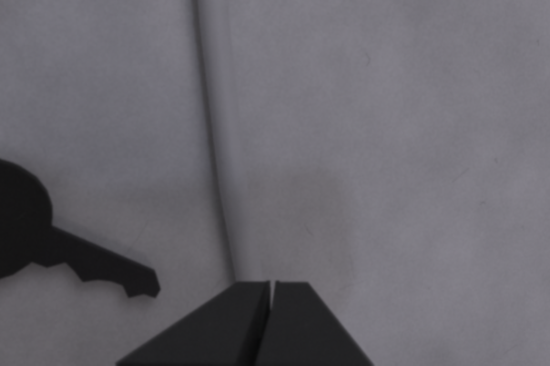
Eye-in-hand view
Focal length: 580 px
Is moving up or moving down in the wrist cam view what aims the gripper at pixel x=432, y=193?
Going by the hand-eye camera, the hand must shift toward pixel x=432, y=193 up.
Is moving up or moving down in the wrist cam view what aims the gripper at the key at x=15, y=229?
Going by the hand-eye camera, the hand must shift toward the key at x=15, y=229 up.
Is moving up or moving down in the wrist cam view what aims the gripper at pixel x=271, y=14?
Going by the hand-eye camera, the hand must shift toward pixel x=271, y=14 up.
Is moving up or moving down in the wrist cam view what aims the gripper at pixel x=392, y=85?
Going by the hand-eye camera, the hand must shift toward pixel x=392, y=85 up.
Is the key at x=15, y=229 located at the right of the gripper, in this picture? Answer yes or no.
No.
